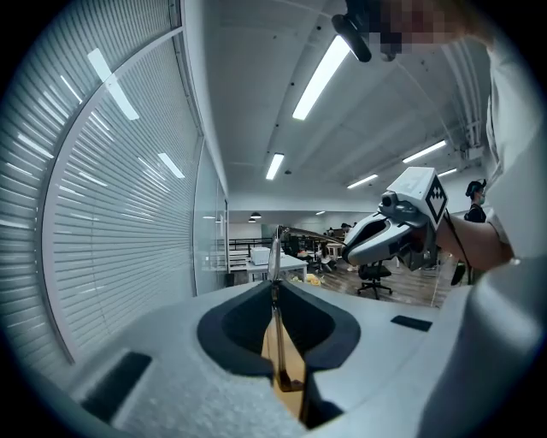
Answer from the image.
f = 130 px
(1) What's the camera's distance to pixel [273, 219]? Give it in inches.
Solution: 217.6 inches.
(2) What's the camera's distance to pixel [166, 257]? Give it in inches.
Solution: 25.0 inches.
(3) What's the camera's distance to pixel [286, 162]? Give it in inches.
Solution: 167.9 inches.
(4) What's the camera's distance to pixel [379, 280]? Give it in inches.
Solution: 76.6 inches.
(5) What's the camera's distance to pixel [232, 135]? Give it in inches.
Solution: 109.3 inches.
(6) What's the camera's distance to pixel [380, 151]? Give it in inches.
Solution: 126.0 inches.
